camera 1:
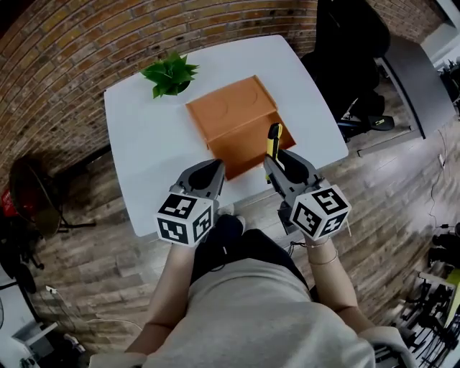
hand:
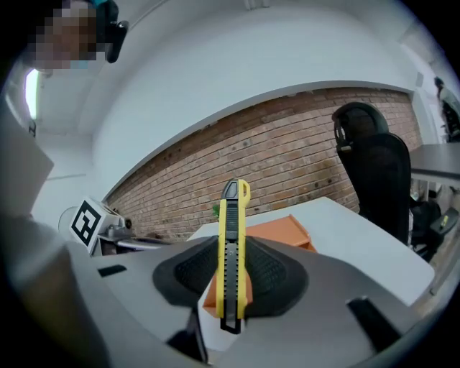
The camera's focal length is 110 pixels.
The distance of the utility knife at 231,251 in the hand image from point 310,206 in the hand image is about 561 millimeters.
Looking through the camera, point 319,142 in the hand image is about 595 millimeters away.
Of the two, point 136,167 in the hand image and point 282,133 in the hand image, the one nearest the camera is point 282,133 in the hand image.
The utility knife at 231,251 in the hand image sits 105 millimeters from the camera.
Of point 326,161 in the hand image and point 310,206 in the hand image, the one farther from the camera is point 326,161 in the hand image.
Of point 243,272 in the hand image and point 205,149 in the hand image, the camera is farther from point 205,149 in the hand image.
